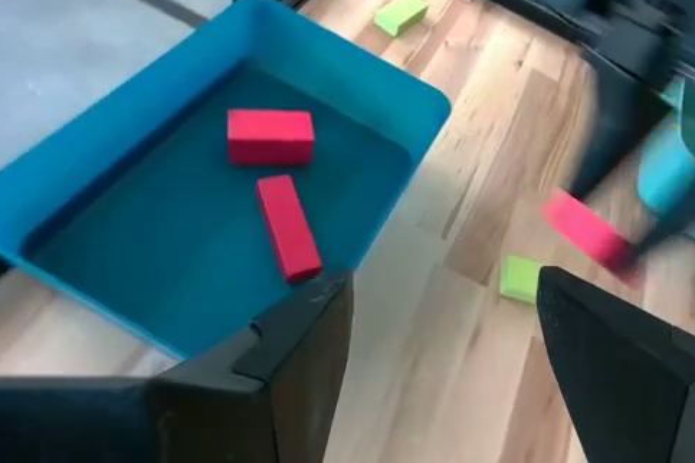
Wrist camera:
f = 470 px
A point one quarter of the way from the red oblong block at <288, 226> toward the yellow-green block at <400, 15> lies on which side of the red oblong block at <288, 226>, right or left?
Right
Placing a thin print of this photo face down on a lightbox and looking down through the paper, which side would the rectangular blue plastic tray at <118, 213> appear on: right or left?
Right
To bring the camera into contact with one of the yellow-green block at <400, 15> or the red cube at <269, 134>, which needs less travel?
The red cube
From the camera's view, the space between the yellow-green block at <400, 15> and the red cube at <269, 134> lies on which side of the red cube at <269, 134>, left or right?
Right
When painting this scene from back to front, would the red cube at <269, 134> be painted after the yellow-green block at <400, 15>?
Yes
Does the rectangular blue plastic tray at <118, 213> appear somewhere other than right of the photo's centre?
Yes
